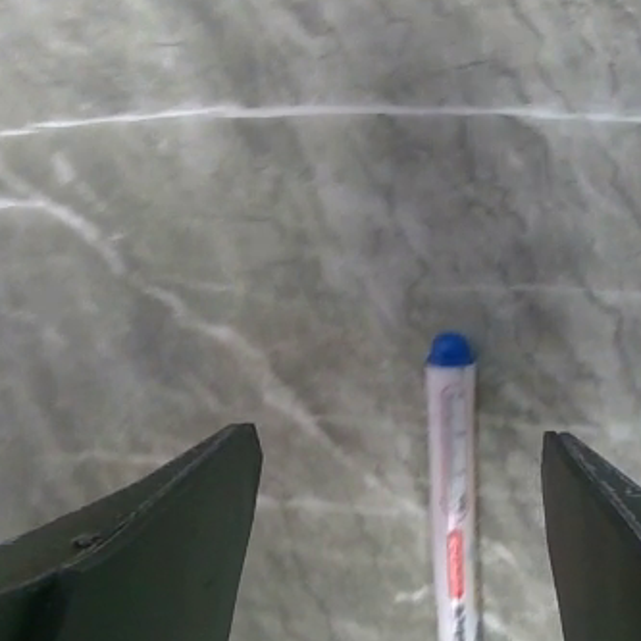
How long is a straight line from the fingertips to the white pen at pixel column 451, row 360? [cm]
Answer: 3.6cm, roughly.
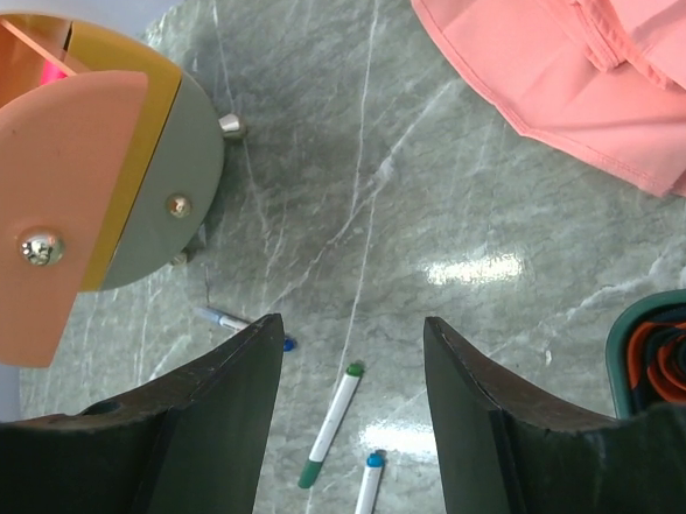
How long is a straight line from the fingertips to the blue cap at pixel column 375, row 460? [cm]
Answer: 24.7cm, roughly.
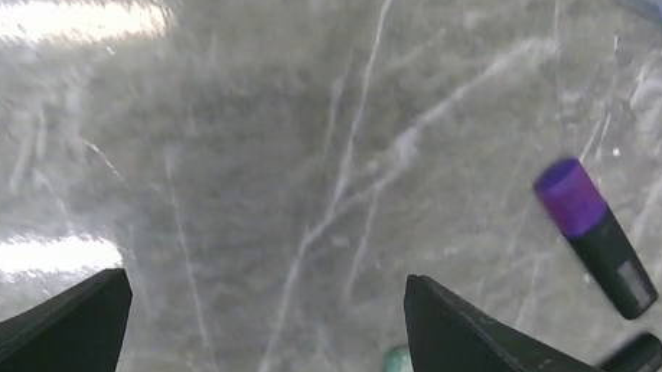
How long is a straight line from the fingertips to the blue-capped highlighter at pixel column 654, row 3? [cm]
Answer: 25.1cm, roughly.
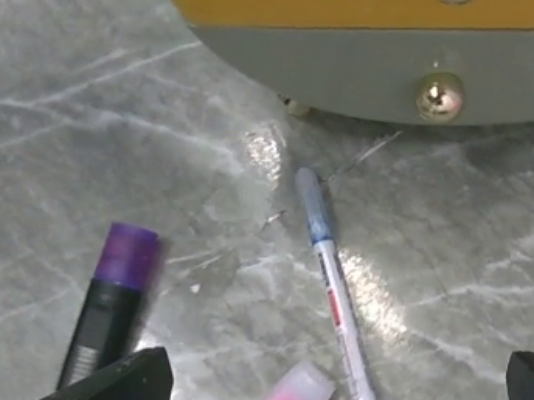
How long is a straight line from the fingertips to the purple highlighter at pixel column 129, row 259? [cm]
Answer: 20.2cm, roughly.
